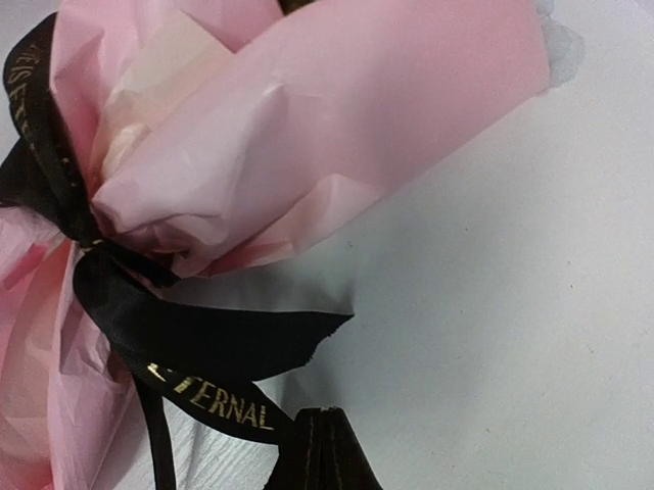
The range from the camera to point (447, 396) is 15.0 cm.
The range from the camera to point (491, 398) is 14.9 cm.
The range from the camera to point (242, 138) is 8.7 cm.
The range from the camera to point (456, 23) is 9.1 cm.
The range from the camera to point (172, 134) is 8.6 cm.
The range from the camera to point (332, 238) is 16.2 cm.
